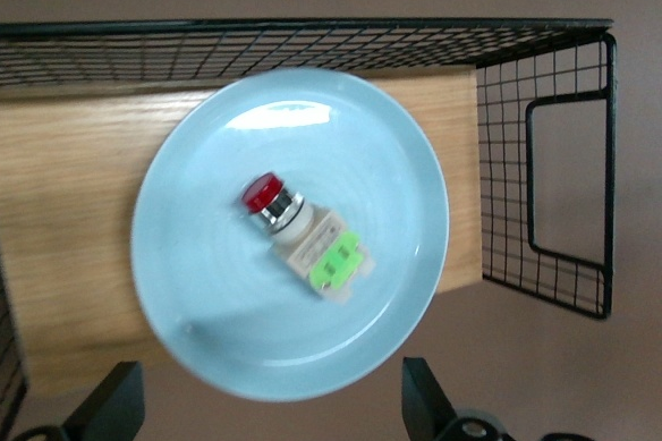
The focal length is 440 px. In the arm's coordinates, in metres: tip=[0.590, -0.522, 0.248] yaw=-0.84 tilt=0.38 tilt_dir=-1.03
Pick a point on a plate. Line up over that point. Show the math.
Plate: pixel (198, 299)
Going straight down, the gripper lands at: (227, 293)
Error right in the image ≈ -0.016 m
Error up in the image ≈ -0.001 m
Image right, in the arm's axes = (cos(yaw), sin(yaw)) = (cos(-0.84), sin(-0.84)) = (0.667, -0.745)
Image up, in the arm's axes = (-sin(yaw), cos(yaw)) = (0.745, 0.667)
Move = error right × image right + error up × image up = -0.016 × (0.667, -0.745) + (-0.001) × (0.745, 0.667) = (-0.011, 0.011) m
New position = tip + move = (0.590, -0.522) + (-0.011, 0.011) = (0.579, -0.511) m
Distance to move = √((-0.011)² + 0.011²) = 0.016 m
Lined up to begin with (within 0.02 m)? 0.016 < 0.02, so yes
